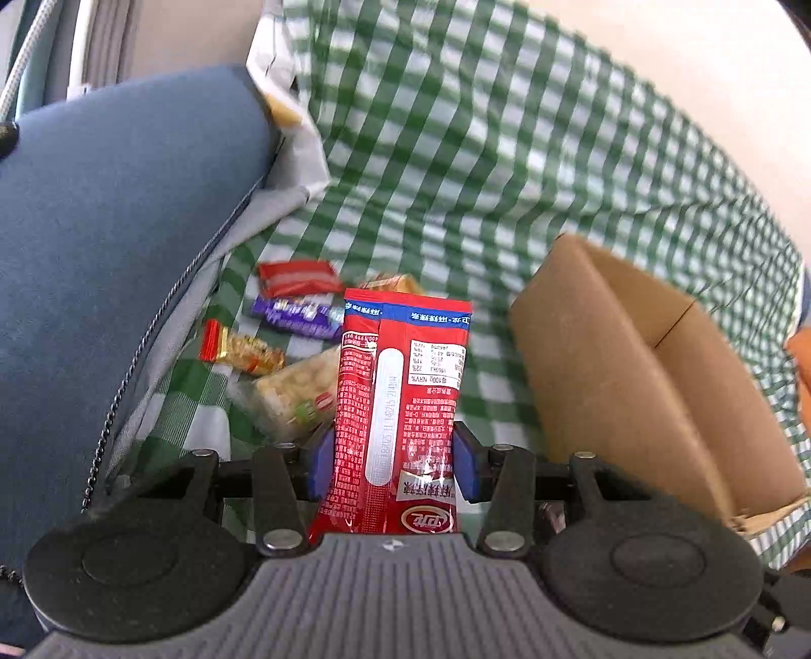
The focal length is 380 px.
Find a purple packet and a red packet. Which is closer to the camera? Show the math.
Purple packet: at (305, 319), depth ≈ 30.0 cm
Red packet: at (404, 344), depth ≈ 15.5 cm
Compare the depths: 15.5 < 30.0
Closer: red packet
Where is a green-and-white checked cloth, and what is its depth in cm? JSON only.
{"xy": [477, 131], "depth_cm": 49.5}
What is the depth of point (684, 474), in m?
0.17
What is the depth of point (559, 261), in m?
0.37
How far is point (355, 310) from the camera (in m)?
0.15
